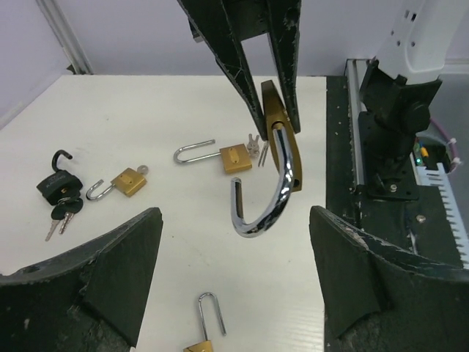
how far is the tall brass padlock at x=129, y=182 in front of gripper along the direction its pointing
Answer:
20.8 cm
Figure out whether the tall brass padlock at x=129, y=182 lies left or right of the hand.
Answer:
left
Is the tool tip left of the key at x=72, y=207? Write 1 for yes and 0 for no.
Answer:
0
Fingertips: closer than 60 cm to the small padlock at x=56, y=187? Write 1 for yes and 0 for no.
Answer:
1
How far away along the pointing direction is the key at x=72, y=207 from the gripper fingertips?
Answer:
16.9 cm
